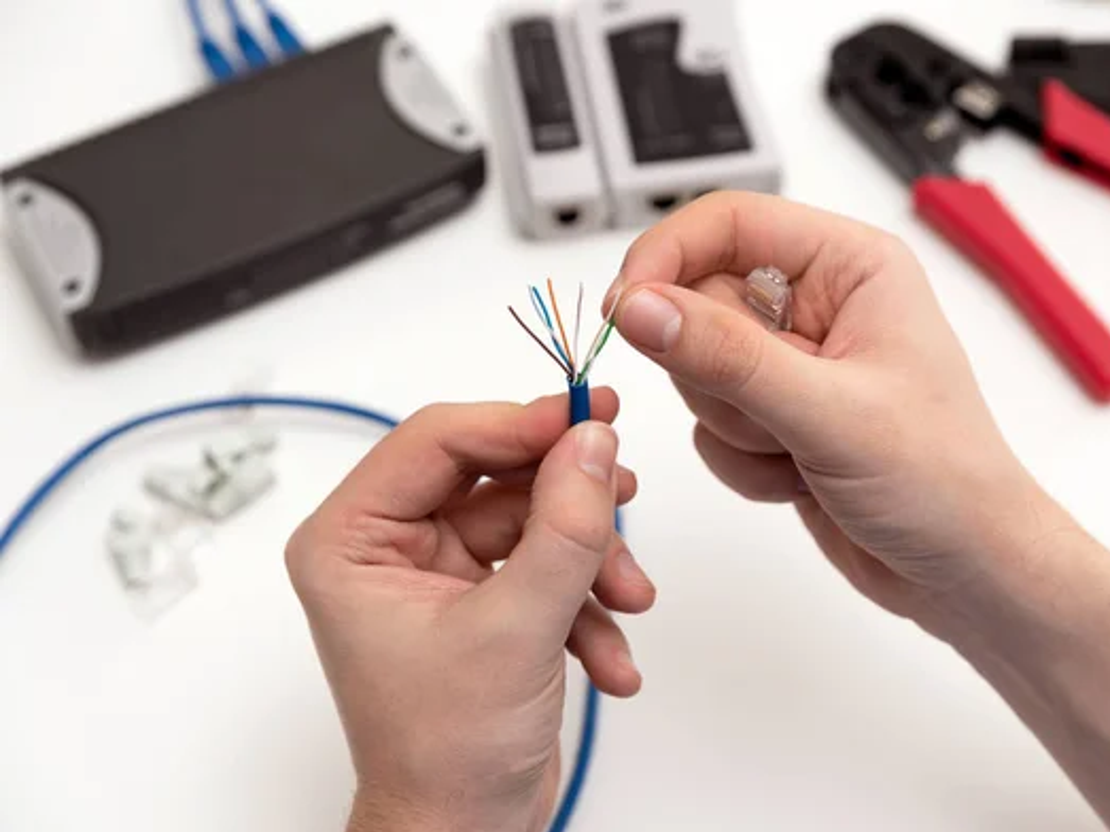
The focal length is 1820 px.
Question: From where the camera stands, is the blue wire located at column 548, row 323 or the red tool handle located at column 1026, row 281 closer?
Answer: the blue wire

